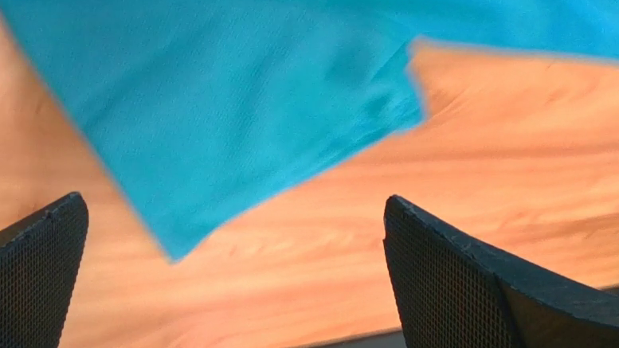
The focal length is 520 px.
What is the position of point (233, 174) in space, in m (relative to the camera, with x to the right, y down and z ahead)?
(-0.038, 0.000, 0.251)

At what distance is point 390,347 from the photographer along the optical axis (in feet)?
1.19

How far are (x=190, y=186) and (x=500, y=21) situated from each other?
176 mm

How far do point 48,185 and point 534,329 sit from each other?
7.85 inches

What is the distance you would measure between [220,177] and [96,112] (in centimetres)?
6.7

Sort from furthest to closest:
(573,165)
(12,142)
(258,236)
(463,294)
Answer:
(573,165)
(258,236)
(12,142)
(463,294)

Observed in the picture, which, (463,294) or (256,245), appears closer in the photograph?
(463,294)

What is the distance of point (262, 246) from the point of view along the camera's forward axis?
28.0 centimetres

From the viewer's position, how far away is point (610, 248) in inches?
16.28

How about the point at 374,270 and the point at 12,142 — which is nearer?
the point at 12,142

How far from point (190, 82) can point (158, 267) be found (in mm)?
99

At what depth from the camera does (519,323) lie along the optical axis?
8.4 centimetres

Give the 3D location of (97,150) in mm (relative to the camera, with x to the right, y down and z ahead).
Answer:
(-93, -10, 216)

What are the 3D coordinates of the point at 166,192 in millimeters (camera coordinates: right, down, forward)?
(-68, 9, 240)

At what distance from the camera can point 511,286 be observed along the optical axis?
0.09m

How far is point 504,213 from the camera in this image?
346 mm

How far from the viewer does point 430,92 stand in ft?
0.91

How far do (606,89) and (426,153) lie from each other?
122mm

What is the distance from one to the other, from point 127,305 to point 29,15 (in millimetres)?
153

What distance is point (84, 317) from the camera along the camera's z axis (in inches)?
10.05

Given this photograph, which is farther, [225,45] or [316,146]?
[316,146]

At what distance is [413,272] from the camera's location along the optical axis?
0.421 ft

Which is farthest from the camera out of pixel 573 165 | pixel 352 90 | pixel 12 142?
pixel 573 165
